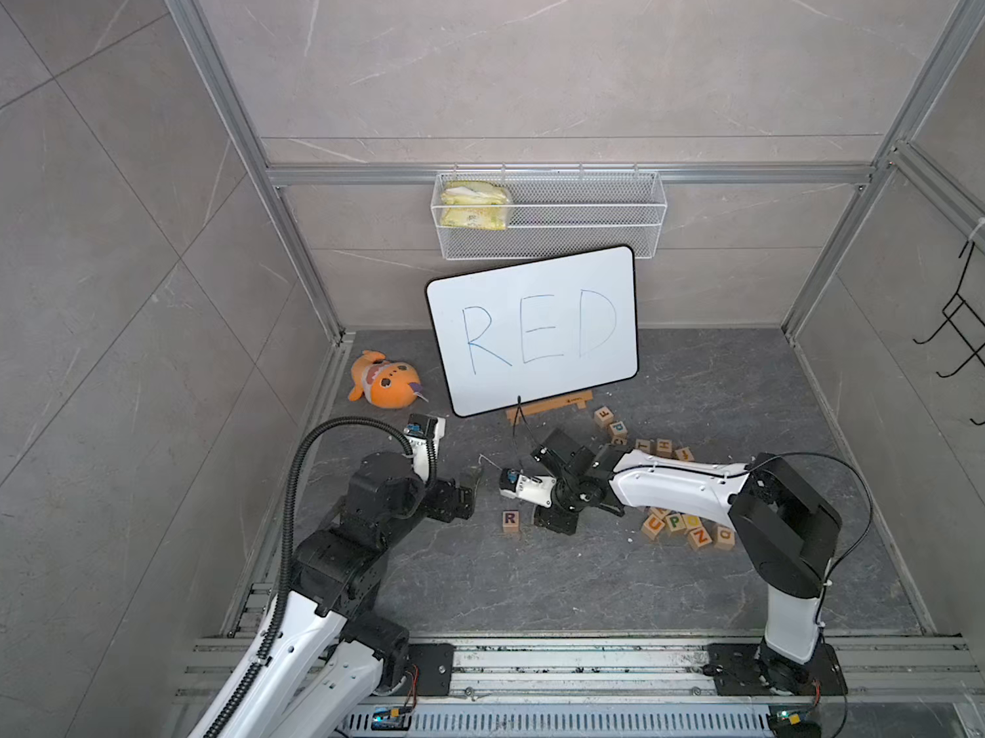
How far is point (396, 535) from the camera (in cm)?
57.0
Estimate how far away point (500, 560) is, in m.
0.867
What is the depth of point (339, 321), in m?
1.251
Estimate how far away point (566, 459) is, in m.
0.714
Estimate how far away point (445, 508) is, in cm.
64.7
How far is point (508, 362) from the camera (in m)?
0.981
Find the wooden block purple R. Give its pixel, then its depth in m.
(512, 520), 0.882 m
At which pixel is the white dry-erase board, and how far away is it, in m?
(517, 334), 0.953 m
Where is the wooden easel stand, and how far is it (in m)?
(580, 400), 1.038 m
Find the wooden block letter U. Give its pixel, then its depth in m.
(653, 525), 0.875 m
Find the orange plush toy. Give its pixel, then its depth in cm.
(389, 385), 101.5 cm
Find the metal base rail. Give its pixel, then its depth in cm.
(446, 678), 74.5 cm
